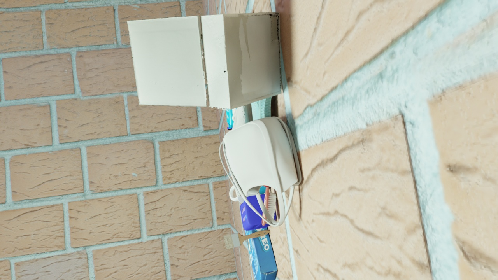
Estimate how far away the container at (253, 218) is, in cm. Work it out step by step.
Opposite edges: (241, 219), (275, 212)
True size across the line of sight ≈ 10.0 cm
Size in pixels = √((275 - 241)² + (219 - 212)²) = 35 px
Focal length ≈ 360 px
Distance = focal length × true size / size in pixels = 360 × 10.0 / 35 = 102.9 cm
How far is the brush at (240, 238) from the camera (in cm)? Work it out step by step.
Opposite edges: (224, 241), (269, 232)
True size across the line of sight ≈ 14.2 cm
Size in pixels = √((269 - 224)² + (241 - 232)²) = 46 px
Distance = focal length × true size / size in pixels = 360 × 14.2 / 46 = 111.1 cm
